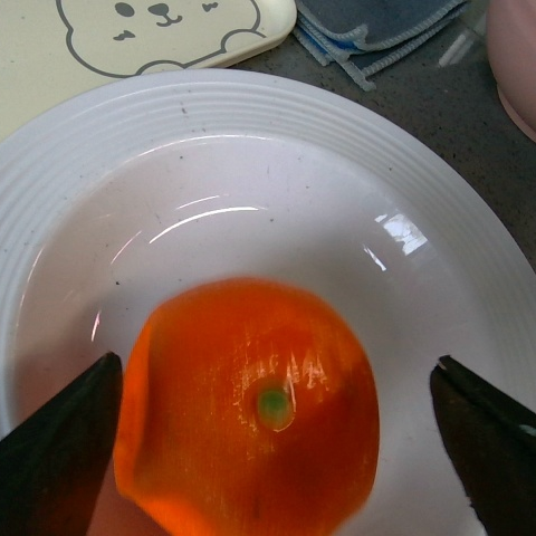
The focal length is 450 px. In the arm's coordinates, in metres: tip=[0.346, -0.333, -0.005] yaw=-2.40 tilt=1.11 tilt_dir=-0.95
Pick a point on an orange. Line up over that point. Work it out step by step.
Orange: at (249, 430)
Where the gripper would land: (268, 371)
Gap right in the image ≈ -0.004 m
Gap up in the image ≈ -0.013 m
Image right, in the arm's axes = (cos(yaw), sin(yaw)) = (cos(-2.40), sin(-2.40)) = (-0.737, -0.675)
Image up, in the arm's axes = (-sin(yaw), cos(yaw)) = (0.675, -0.737)
Move = gap right × image right + gap up × image up = -0.004 × (-0.737, -0.675) + (-0.013) × (0.675, -0.737) = (-0.006, 0.012) m
Target = tip + move = (0.346, -0.333) + (-0.006, 0.012) = (0.340, -0.321) m
Distance to move = √((-0.006)² + 0.012²) = 0.013 m
Lined up before moving (within 0.02 m)? 0.013 < 0.02, so yes
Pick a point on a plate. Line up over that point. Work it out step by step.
Plate: at (162, 183)
Where the gripper would land: (268, 371)
Gap right in the image ≈ -0.028 m
Gap up in the image ≈ 0.081 m
Image right, in the arm's axes = (cos(yaw), sin(yaw)) = (cos(-2.40), sin(-2.40)) = (-0.737, -0.675)
Image up, in the arm's axes = (-sin(yaw), cos(yaw)) = (0.675, -0.737)
Move = gap right × image right + gap up × image up = -0.028 × (-0.737, -0.675) + 0.081 × (0.675, -0.737) = (0.075, -0.041) m
Target = tip + move = (0.346, -0.333) + (0.075, -0.041) = (0.421, -0.374) m
Distance to move = √(0.075² + (-0.041)²) = 0.085 m
Lined up before moving (within 0.02 m)? 0.085 ≥ 0.02, so no
